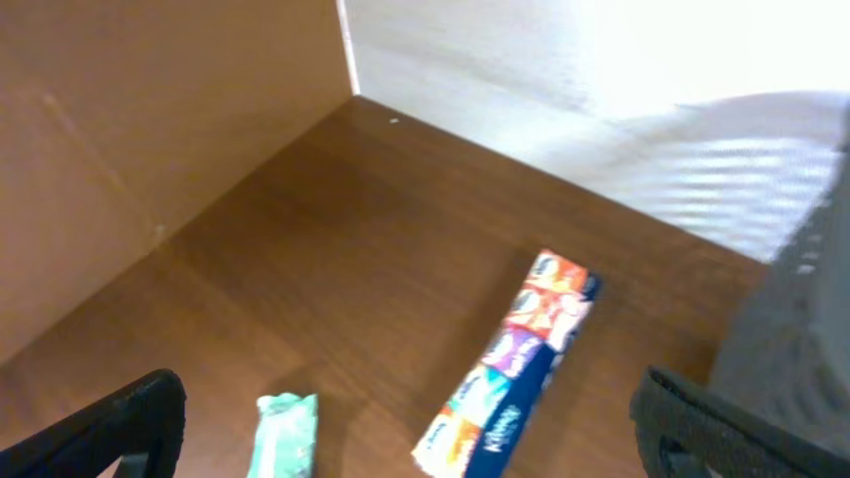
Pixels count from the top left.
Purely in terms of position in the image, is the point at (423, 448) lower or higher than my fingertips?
The point at (423, 448) is lower in the image.

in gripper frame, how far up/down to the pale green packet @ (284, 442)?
It's 27.8 cm down.

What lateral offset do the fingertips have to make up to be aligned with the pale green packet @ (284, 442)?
About 13.3 cm left.

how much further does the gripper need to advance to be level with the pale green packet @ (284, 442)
20.8 cm along the approach axis.

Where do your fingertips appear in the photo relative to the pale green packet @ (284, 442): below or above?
In the photo, the fingertips are above the pale green packet @ (284, 442).

